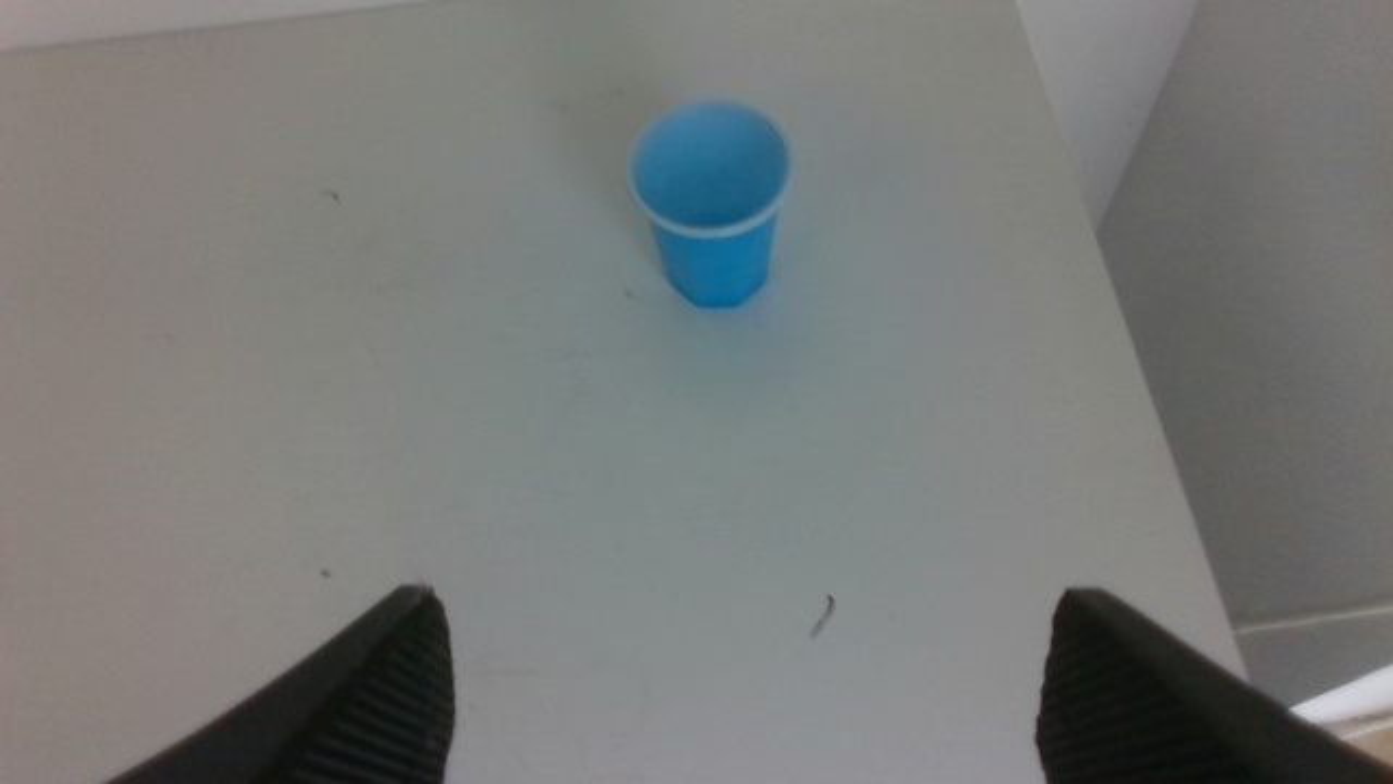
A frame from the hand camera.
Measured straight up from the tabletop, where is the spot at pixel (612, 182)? 0.000 m.
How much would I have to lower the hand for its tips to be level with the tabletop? 0.277 m.
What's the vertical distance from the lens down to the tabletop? 0.397 m.
